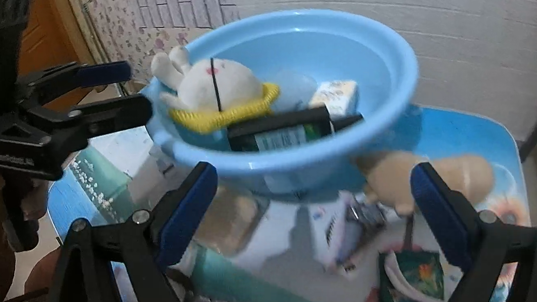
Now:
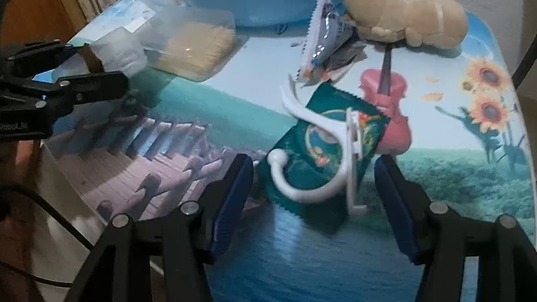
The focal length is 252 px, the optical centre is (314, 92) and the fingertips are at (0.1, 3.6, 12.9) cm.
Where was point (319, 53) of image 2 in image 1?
[343, 253]
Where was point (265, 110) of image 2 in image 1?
[293, 295]
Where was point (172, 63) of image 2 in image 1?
[203, 237]
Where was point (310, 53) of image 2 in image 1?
[335, 253]
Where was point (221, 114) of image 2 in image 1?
[256, 298]
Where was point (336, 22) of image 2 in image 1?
[360, 226]
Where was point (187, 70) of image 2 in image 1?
[217, 244]
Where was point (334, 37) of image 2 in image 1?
[358, 237]
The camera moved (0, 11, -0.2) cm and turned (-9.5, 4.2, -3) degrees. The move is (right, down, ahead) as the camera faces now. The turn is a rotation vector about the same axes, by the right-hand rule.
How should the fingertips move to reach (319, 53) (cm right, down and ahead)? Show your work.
Match in image 1: (343, 253)
Lens distortion: too large to triangulate
Depth ≈ 16.2 cm
Right of the camera = (x - centre x) × depth / focal length = (319 - 314) × 16.2 / 252 = 0.3 cm
Down from the camera = (y - centre y) × depth / focal length = (53 - 92) × 16.2 / 252 = -2.5 cm
Offset = (right, down, depth) - fingertips = (0.3, -2.5, 16.2) - (0.1, 3.6, 12.9) = (0.2, -6.1, 3.3) cm
Is that point where the fingertips would close? no
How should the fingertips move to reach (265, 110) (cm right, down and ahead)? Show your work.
Match in image 1: (293, 295)
Lens distortion: too large to triangulate
Depth ≈ 16.0 cm
Right of the camera = (x - centre x) × depth / focal length = (265 - 314) × 16.0 / 252 = -3.1 cm
Down from the camera = (y - centre y) × depth / focal length = (110 - 92) × 16.0 / 252 = 1.1 cm
Offset = (right, down, depth) - fingertips = (-3.1, 1.1, 16.0) - (0.1, 3.6, 12.9) = (-3.2, -2.5, 3.1) cm
Is that point where the fingertips would close? no
